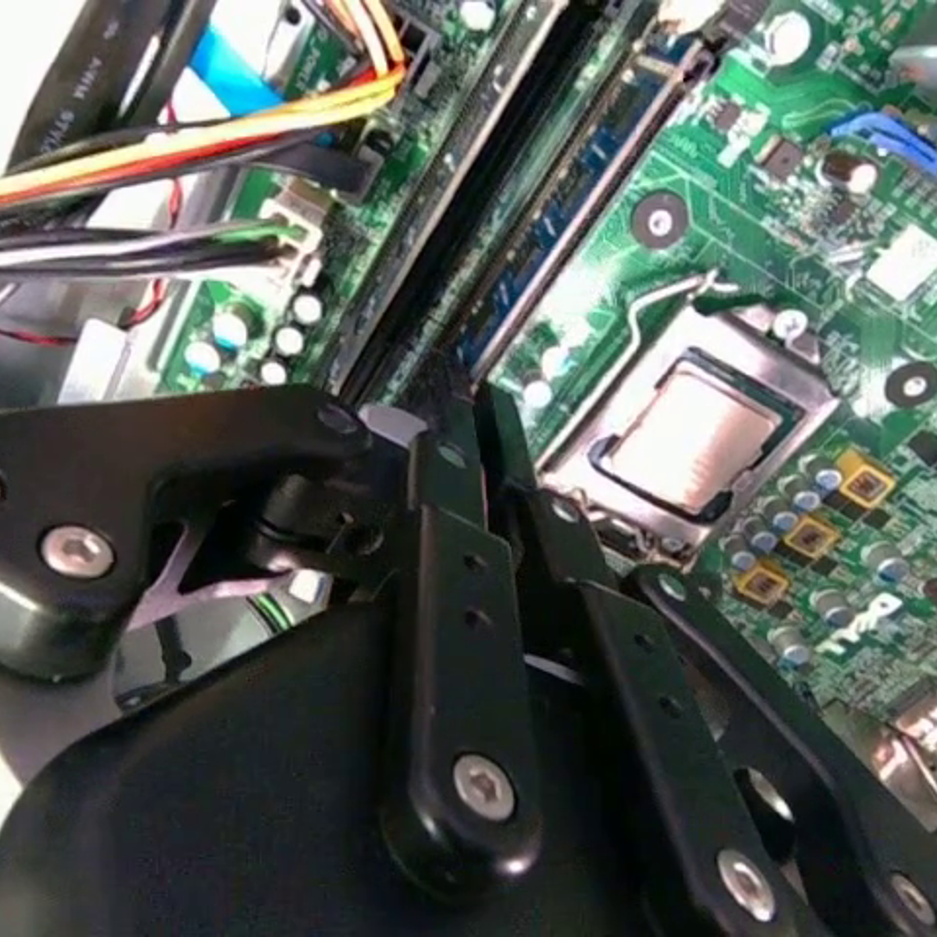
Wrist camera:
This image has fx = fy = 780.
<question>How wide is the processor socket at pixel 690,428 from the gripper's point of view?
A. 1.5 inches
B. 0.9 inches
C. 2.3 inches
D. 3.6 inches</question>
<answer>C.</answer>
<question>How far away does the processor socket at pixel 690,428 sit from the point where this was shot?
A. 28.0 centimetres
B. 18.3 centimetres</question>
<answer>B.</answer>
